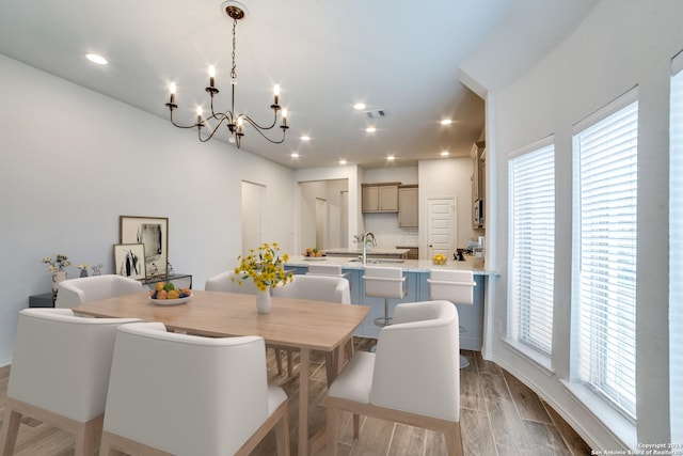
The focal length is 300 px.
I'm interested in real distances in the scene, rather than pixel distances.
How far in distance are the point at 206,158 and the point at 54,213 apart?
2.23 meters

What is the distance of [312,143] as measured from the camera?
5.39 meters

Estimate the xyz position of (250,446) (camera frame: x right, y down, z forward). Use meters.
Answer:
(-0.35, 0.84, 1.16)

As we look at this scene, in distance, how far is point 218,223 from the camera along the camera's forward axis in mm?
5199

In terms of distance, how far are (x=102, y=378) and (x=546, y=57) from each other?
3.40 meters

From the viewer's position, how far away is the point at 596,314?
1.90 meters

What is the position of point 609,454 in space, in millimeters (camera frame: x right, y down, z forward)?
(1422, 1198, 1590)

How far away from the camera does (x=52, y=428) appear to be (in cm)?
190

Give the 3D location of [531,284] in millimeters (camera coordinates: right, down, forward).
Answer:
(1644, 488, 2590)

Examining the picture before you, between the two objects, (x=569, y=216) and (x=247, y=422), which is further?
(x=569, y=216)

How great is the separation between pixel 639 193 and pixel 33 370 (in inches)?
113

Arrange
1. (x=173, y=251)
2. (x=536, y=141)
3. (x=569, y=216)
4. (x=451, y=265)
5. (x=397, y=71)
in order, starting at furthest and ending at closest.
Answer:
(x=173, y=251) > (x=451, y=265) > (x=397, y=71) > (x=536, y=141) > (x=569, y=216)

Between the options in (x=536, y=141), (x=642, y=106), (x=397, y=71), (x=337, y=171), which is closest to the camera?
(x=642, y=106)

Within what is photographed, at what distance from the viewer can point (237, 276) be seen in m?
2.78

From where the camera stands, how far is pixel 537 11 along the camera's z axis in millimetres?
2033

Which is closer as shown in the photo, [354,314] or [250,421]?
[250,421]

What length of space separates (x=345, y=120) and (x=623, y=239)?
3381 millimetres

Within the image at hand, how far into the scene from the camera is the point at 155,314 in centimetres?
181

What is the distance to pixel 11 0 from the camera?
2.03 m

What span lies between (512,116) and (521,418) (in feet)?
8.10

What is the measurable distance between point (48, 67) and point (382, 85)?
10.7 feet

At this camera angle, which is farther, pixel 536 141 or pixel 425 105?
pixel 425 105

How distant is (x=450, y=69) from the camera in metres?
2.94
